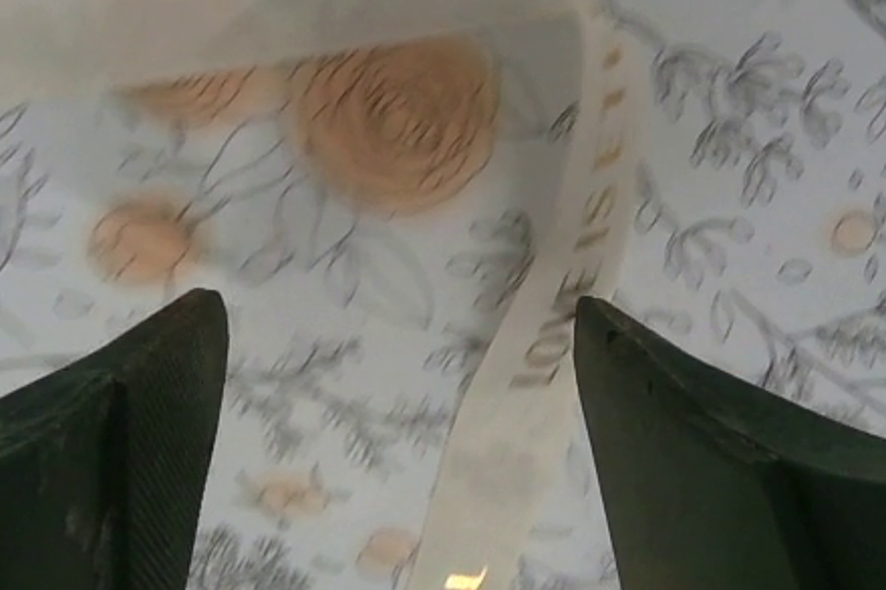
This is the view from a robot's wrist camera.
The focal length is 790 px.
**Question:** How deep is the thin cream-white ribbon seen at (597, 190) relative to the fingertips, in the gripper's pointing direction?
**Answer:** approx. 22 millimetres

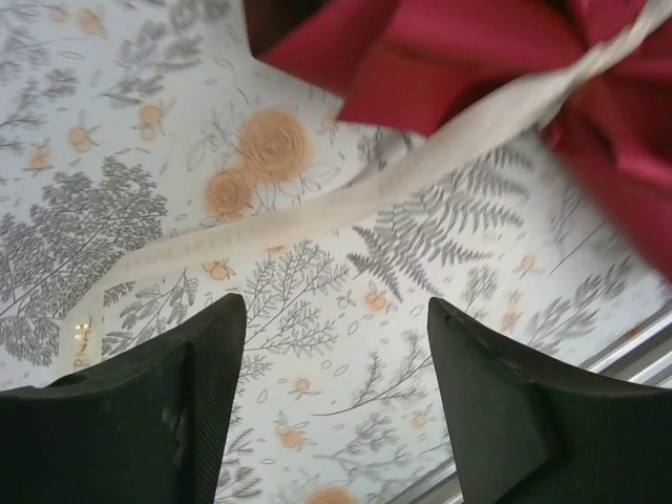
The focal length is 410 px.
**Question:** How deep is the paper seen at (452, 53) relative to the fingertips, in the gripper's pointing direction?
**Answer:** approx. 108 millimetres

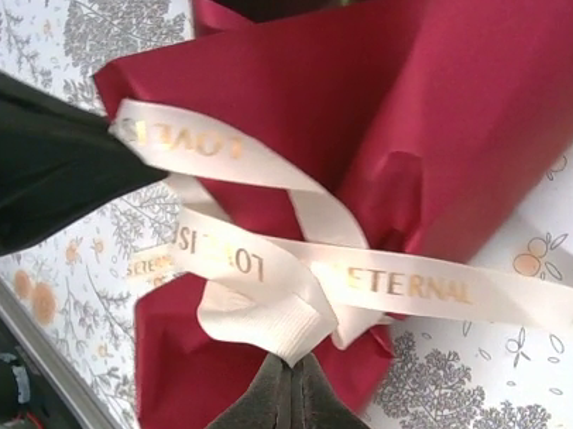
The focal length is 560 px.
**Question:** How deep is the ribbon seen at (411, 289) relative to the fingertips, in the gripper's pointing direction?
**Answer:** approx. 69 millimetres

